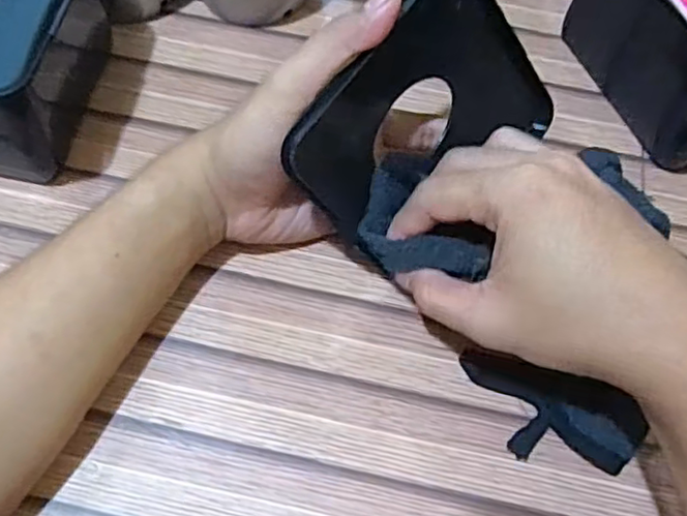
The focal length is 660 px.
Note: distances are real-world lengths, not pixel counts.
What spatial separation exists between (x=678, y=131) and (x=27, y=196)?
1.212 feet

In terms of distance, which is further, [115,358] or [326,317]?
[326,317]

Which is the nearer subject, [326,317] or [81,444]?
[81,444]

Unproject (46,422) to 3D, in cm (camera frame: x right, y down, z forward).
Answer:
(-12.5, 6.9, 26.5)

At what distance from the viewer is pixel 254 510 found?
0.294 metres

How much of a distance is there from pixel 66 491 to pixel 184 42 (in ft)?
0.903

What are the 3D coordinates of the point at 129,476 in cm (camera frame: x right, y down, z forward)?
(-9.9, 10.1, 29.6)

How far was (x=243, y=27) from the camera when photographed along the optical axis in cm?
42.8

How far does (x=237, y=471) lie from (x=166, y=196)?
0.131 m

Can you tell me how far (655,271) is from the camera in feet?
0.846

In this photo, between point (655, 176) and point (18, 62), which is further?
point (655, 176)

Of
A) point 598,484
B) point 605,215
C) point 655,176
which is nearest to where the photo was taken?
point 605,215

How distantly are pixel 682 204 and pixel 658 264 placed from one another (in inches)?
6.46

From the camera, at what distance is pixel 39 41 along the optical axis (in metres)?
0.292

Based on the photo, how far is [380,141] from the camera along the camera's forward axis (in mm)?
358

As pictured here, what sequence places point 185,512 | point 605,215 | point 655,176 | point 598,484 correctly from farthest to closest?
point 655,176 → point 598,484 → point 185,512 → point 605,215

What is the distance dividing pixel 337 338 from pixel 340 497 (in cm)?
7.6

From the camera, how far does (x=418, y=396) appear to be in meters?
0.330

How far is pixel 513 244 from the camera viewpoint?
267 mm

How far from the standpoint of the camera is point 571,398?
0.329 metres

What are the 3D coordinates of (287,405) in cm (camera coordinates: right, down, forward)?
(-2.9, 7.2, 31.9)

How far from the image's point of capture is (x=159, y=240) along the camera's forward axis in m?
0.298
